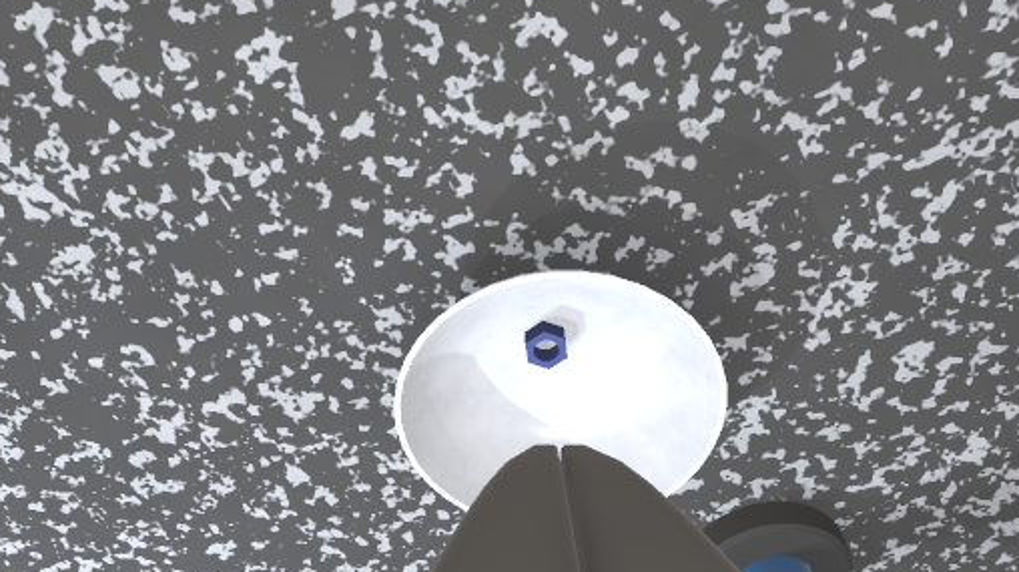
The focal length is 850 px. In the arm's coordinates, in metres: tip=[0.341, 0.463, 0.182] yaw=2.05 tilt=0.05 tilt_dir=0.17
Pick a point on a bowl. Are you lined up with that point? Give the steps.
Bowl: at (594, 396)
Where the gripper would land: (523, 77)
Error right in the image ≈ 0.042 m
Error up in the image ≈ -0.162 m
Image right, in the arm's axes = (cos(yaw), sin(yaw)) = (cos(2.05), sin(2.05)) = (-0.461, 0.887)
Image up, in the arm's axes = (-sin(yaw), cos(yaw)) = (-0.887, -0.461)
Move = error right × image right + error up × image up = 0.042 × (-0.461, 0.887) + (-0.162) × (-0.887, -0.461) = (0.124, 0.112) m
Target = tip + move = (0.341, 0.463) + (0.124, 0.112) = (0.465, 0.575) m
Length of the move = √(0.124² + 0.112²) = 0.167 m
Lined up (within 0.02 m)? 0.167 ≥ 0.02, so no
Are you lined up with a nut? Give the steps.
Nut: at (550, 354)
Where the gripper would land: (523, 77)
Error right in the image ≈ 0.018 m
Error up in the image ≈ -0.132 m
Image right, in the arm's axes = (cos(yaw), sin(yaw)) = (cos(2.05), sin(2.05)) = (-0.461, 0.887)
Image up, in the arm's axes = (-sin(yaw), cos(yaw)) = (-0.887, -0.461)
Move = error right × image right + error up × image up = 0.018 × (-0.461, 0.887) + (-0.132) × (-0.887, -0.461) = (0.109, 0.077) m
Target = tip + move = (0.341, 0.463) + (0.109, 0.077) = (0.450, 0.540) m
Length of the move = √(0.109² + 0.077²) = 0.133 m
Lined up (within 0.02 m)? 0.133 ≥ 0.02, so no
